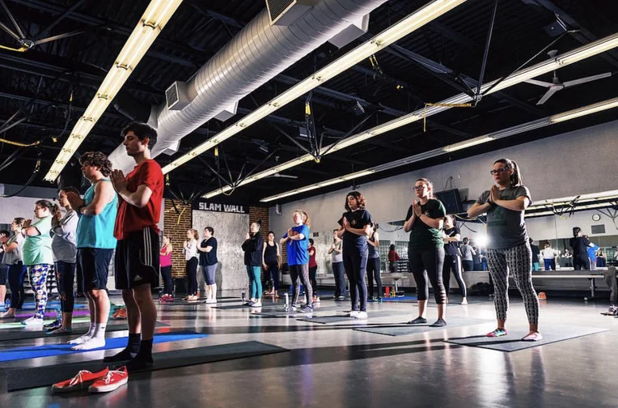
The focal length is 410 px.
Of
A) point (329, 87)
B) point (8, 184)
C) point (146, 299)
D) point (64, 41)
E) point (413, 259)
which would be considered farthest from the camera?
point (8, 184)

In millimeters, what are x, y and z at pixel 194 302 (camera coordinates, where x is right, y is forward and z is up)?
(-2281, 8250, -1959)

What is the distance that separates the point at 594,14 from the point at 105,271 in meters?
6.41

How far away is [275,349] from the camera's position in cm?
302

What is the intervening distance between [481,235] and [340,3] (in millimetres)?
8353

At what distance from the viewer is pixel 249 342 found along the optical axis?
3398 mm

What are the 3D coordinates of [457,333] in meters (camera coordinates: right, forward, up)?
(1.32, 3.67, -1.15)

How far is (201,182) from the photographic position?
1401 centimetres

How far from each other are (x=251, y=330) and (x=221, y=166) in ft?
28.7

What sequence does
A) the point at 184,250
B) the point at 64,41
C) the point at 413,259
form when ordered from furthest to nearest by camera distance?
the point at 184,250 → the point at 64,41 → the point at 413,259

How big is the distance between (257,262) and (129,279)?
177 inches

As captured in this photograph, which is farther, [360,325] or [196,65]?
[196,65]

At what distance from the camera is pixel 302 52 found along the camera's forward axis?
14.3 feet

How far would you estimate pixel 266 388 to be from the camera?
6.65 ft

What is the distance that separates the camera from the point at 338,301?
8086 mm

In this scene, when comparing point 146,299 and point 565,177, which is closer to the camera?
point 146,299

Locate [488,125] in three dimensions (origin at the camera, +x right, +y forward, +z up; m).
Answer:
(3.77, 8.71, 1.66)

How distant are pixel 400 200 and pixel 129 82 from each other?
7555 mm

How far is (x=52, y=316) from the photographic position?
593cm

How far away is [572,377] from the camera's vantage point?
2.16 meters

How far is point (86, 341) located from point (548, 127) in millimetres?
8877

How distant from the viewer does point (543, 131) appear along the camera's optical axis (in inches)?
339

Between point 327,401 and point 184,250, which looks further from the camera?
point 184,250
